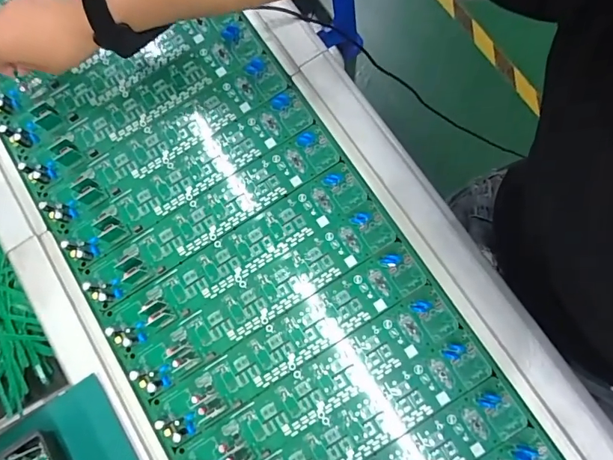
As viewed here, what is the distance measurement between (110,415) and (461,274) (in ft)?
1.133

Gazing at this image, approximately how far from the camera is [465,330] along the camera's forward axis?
388mm

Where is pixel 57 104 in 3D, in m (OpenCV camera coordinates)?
(-0.270, -0.136, 0.458)

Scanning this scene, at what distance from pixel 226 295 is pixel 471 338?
22.9cm

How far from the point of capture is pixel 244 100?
0.443m

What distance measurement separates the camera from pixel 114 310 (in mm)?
411

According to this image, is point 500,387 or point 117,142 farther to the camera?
point 117,142

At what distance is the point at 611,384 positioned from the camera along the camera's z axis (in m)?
0.460

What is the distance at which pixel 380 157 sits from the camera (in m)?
0.411

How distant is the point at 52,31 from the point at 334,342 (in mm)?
372

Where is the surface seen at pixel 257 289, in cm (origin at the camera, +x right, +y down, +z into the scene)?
(-4.7, 5.7, 40.6)

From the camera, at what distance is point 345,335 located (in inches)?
15.49

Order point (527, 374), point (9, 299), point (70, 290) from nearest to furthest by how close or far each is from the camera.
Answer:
point (527, 374)
point (70, 290)
point (9, 299)

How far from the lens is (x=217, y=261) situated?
1.355 ft

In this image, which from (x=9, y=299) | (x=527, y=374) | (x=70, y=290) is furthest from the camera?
(x=9, y=299)

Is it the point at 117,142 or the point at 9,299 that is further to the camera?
the point at 9,299

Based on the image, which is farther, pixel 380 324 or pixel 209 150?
pixel 209 150

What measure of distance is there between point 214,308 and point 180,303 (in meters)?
0.034

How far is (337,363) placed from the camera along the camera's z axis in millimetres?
390

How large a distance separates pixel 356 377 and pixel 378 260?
0.358 feet

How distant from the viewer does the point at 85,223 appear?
42.8 centimetres

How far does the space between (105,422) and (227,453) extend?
0.116m

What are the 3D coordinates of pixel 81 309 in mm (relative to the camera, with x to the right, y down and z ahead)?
(-216, 76, 406)
